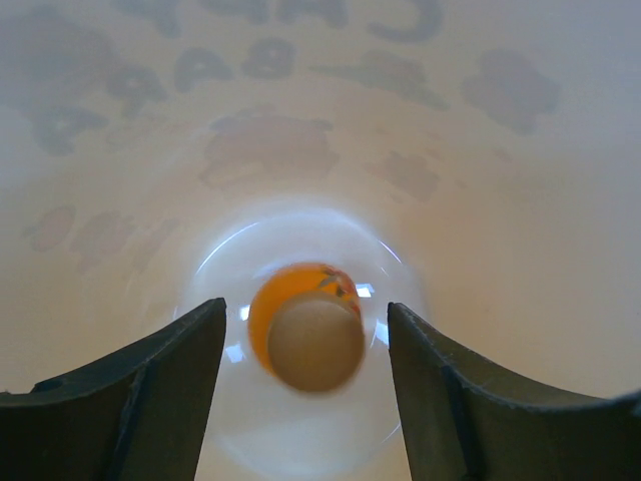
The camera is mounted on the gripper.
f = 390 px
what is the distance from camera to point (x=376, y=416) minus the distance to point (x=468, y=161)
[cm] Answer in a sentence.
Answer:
Depth difference is 11.9 centimeters.
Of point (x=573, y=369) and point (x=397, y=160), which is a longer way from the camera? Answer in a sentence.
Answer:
I'd go with point (x=397, y=160).
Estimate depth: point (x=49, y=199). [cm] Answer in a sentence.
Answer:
It's 13.3 centimeters away.
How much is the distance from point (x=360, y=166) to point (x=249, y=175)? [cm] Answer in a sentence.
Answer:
It comes to 6.2 centimeters.
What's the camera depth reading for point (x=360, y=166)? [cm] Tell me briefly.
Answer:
20.8 centimeters.
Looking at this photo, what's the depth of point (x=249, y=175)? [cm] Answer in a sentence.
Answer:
I'd estimate 21.8 centimeters.
